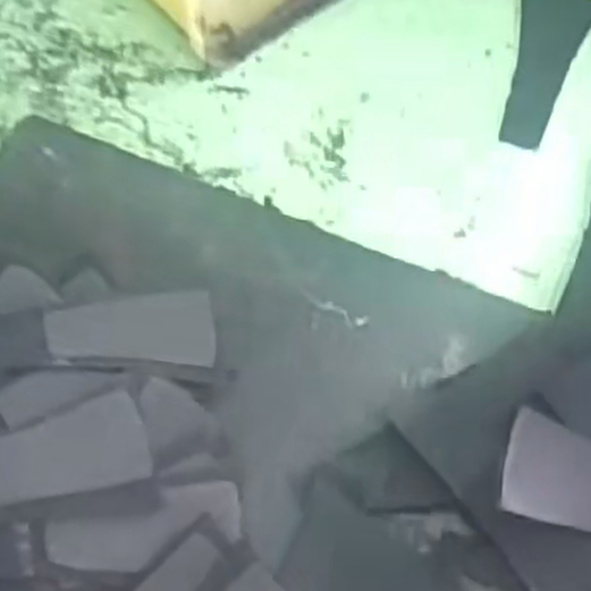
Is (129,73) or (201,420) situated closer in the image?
(201,420)

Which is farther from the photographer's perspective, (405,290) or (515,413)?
(405,290)

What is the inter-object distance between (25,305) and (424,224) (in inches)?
6.51

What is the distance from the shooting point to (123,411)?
0.281 metres

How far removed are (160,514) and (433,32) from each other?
0.881 feet

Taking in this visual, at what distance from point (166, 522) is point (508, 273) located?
0.173 metres

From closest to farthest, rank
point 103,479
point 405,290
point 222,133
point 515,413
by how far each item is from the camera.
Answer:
point 103,479, point 515,413, point 405,290, point 222,133

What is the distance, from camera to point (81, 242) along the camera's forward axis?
0.335 m

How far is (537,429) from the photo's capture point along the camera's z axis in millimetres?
296

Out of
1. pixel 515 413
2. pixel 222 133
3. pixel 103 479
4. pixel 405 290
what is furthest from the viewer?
pixel 222 133

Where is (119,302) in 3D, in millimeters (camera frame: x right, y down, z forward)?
(-60, 2, 309)

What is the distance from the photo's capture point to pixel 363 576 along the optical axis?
283 mm

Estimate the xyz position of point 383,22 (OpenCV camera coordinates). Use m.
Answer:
(0.043, -0.131, 0.429)

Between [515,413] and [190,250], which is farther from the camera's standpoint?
[190,250]

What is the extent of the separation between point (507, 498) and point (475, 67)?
220 mm

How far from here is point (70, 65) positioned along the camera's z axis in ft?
1.379

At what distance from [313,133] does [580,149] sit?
0.119m

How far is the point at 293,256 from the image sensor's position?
1.123 feet

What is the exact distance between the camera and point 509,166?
0.392 metres

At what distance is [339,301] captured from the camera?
332mm

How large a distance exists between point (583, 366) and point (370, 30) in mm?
202

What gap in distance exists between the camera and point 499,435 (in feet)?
0.975

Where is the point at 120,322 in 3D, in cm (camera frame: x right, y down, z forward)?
(-5.9, 0.9, 30.5)
